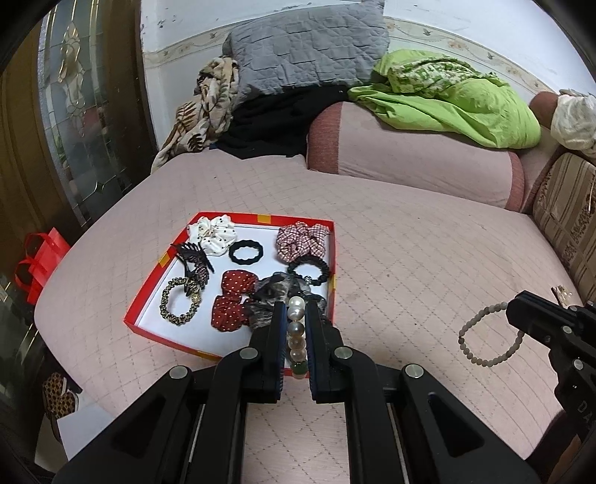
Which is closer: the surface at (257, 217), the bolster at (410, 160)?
Of the bolster at (410, 160) and the surface at (257, 217), the one nearer the lens is the surface at (257, 217).
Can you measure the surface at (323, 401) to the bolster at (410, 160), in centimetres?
Taking depth into account, the surface at (323, 401) and the bolster at (410, 160) are 68.1 centimetres apart.
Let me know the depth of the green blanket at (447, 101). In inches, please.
The distance between the lens and the green blanket at (447, 101) is 19.0 inches.
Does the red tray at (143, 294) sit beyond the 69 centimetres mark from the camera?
No.
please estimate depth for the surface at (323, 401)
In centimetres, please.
The surface at (323, 401) lies at roughly 6.7 centimetres from the camera.
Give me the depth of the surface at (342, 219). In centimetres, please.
From where the picture was taken, the surface at (342, 219) is about 45.4 centimetres away.
